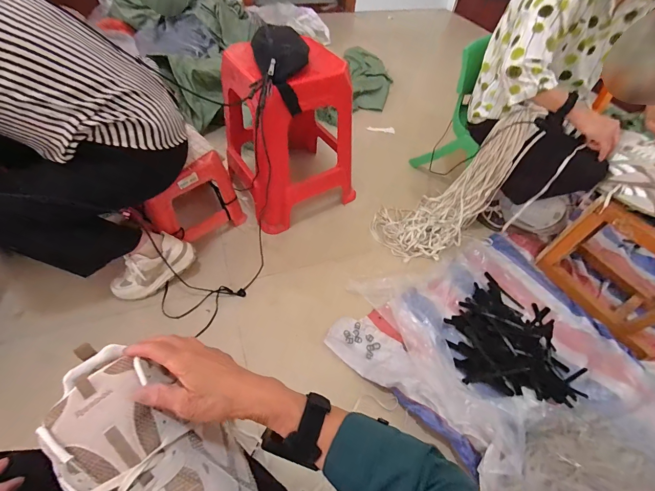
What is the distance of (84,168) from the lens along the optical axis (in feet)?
2.19

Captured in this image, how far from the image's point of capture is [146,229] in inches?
34.61

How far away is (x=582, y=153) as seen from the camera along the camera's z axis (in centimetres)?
85.1

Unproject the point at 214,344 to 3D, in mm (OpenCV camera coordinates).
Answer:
(-315, 278, 873)

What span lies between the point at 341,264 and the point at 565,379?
2.293ft

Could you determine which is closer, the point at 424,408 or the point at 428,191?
the point at 424,408

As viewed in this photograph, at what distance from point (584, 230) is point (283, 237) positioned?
0.95m

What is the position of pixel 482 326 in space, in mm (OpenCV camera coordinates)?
(470, 244, 946)

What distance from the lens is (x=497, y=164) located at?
3.354 feet

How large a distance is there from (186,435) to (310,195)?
2.901 ft

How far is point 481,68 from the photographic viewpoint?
40.74 inches

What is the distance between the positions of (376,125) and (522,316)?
1.16 meters

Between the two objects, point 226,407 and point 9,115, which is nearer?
point 226,407

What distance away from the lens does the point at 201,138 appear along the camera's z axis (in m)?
0.97

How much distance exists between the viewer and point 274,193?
1035 millimetres

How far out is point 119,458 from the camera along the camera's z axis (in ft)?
0.96

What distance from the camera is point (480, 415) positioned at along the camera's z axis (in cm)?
74.3

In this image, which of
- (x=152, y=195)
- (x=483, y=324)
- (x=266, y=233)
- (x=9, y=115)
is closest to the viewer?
(x=9, y=115)

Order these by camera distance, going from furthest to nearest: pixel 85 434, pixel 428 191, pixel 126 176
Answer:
pixel 428 191
pixel 126 176
pixel 85 434

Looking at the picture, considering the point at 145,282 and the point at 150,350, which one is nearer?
the point at 150,350

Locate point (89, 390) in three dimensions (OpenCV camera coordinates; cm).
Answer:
(-23.4, 14.3, 30.7)

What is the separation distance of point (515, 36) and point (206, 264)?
1089mm

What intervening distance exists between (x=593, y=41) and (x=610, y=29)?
0.04 metres
